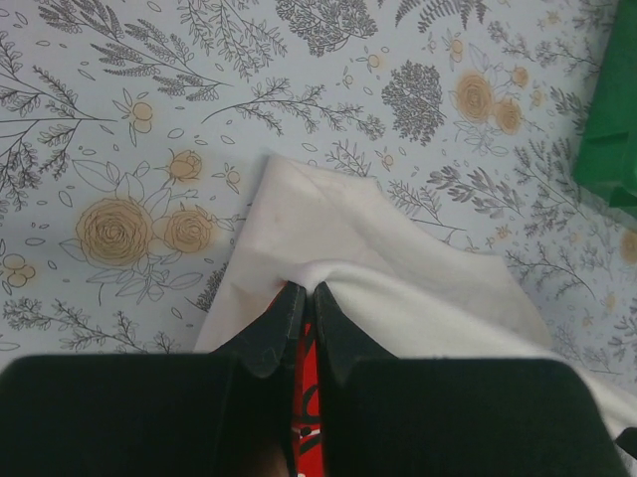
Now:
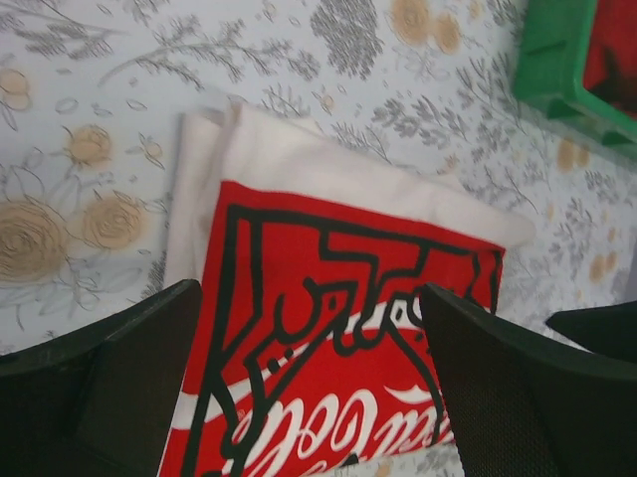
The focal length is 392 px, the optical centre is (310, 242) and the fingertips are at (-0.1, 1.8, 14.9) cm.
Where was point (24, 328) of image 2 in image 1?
[101, 304]
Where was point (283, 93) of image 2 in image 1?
[349, 148]
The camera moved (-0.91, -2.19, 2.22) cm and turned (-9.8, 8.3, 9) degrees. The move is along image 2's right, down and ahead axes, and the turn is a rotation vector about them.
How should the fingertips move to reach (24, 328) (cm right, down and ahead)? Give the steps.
Same point in image 1: (101, 304)
Lens distortion: small
With the camera's turn undone = (101, 304) rotated by (9.8, -8.3, -9) degrees = (35, 278)
Shift in y = 278 - 328 = -50 px
Pixels from centre = 278 - 242 = 36 px
Depth = (focal length * move down - pixels from centre * move ahead) / shift = (392 * (-2.19) - 36 * 2.22) / (-50) = (-858.48 - 79.92) / (-50) = -938.4 / (-50) = 18.8 cm
Right of the camera ~ -14.0 cm
Down from the camera ~ 4.2 cm
Offset = (right, down, depth) - fingertips = (-14.0, 4.2, 18.8) - (-0.1, 1.8, 14.9) = (-13.9, 2.4, 3.9) cm
Between the fingers? no
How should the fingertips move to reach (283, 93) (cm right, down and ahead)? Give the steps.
Same point in image 1: (349, 148)
Lens distortion: small
With the camera's turn undone = (349, 148) rotated by (9.8, -8.3, -9) degrees = (271, 73)
Shift in y = 73 - 93 = -20 px
Pixels from centre = 73 - 242 = -169 px
Depth = (focal length * move down - pixels from centre * move ahead) / shift = (392 * (-2.19) - (-169) * 2.22) / (-20) = (-858.48 - (-375.18)) / (-20) = -483.3 / (-20) = 24.2 cm
Right of the camera = (x - centre x) * depth / focal length = (283 - 310) * 24.2 / 392 = -1.7 cm
Down from the camera = (y - centre y) * depth / focal length = (93 - 242) * 24.2 / 392 = -9.2 cm
Offset = (right, down, depth) - fingertips = (-1.7, -9.2, 24.2) - (-0.1, 1.8, 14.9) = (-1.6, -11.0, 9.3) cm
Between the fingers? no
